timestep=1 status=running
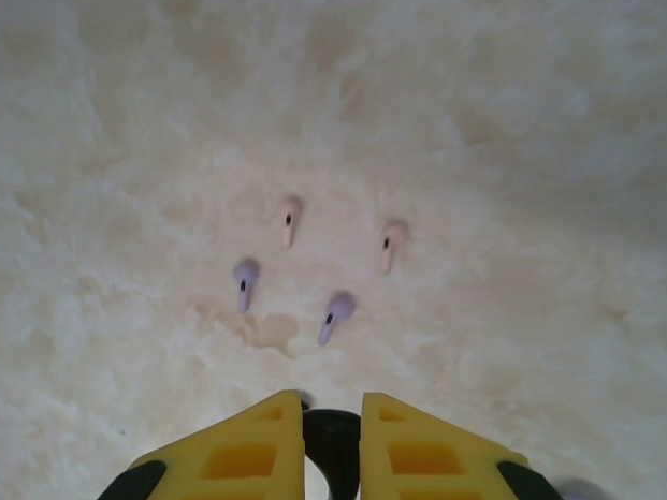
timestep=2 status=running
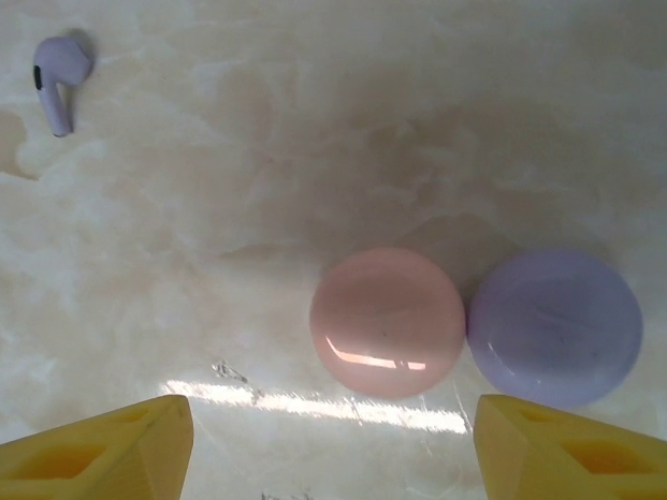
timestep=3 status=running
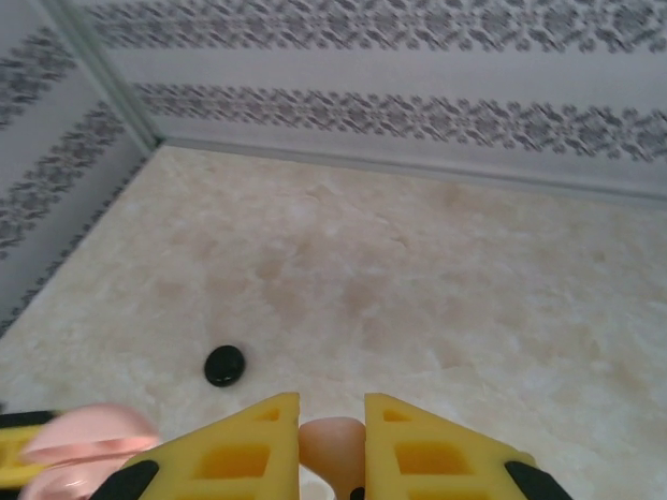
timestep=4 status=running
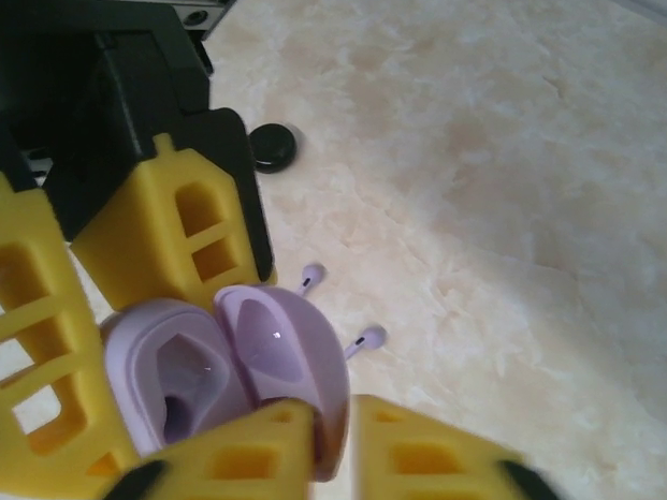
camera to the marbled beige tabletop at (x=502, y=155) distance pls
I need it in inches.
About 14.3 inches.

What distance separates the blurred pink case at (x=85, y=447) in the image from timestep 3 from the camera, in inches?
Maybe 6.1 inches.

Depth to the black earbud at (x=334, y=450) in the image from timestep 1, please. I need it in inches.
3.5 inches or so.

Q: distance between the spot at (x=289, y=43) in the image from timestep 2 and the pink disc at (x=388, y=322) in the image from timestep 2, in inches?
~3.8 inches

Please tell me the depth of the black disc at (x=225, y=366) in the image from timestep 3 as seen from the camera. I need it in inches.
It's roughly 18.8 inches from the lens.

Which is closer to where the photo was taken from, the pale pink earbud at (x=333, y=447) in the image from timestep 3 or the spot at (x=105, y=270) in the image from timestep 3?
The pale pink earbud at (x=333, y=447) in the image from timestep 3 is closest.

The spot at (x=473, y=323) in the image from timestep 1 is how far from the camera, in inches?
Somewhere near 10.6 inches.

